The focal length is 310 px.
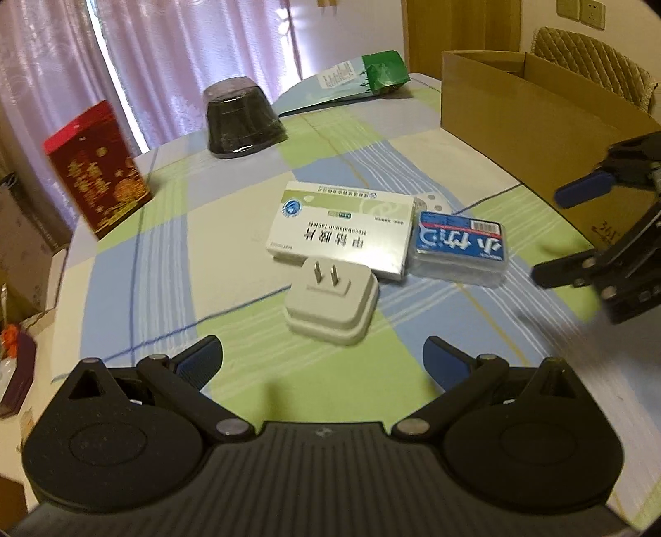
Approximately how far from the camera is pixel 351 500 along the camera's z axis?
0.04 metres

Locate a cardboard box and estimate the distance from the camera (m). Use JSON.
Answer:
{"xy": [521, 120], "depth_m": 0.271}

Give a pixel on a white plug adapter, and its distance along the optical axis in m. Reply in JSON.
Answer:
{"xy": [333, 306], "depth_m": 0.213}

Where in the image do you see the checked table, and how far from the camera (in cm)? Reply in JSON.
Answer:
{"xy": [157, 215], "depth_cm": 36.2}

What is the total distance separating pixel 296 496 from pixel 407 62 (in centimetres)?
81.6

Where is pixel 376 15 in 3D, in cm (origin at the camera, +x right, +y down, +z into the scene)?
(13.9, -65.3, 60.6)

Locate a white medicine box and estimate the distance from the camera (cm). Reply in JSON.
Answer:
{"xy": [343, 227], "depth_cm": 25.4}

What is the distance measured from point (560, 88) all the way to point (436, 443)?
56.4 centimetres

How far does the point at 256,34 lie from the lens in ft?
3.42

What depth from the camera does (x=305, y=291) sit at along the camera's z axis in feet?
0.73

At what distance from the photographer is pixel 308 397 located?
0.20 metres

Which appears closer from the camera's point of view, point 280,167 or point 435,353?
point 435,353

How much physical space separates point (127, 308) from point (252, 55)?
128.9cm

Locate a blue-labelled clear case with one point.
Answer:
(459, 252)

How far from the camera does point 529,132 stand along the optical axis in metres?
0.27

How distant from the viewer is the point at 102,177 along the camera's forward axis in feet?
1.03

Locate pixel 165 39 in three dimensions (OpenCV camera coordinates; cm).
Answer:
(-66.0, -94.2, 90.6)

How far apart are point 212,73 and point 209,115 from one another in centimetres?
98.6

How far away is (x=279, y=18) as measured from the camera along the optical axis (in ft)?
3.34

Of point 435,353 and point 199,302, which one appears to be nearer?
point 435,353

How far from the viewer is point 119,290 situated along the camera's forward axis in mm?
284

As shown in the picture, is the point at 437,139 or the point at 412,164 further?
the point at 437,139
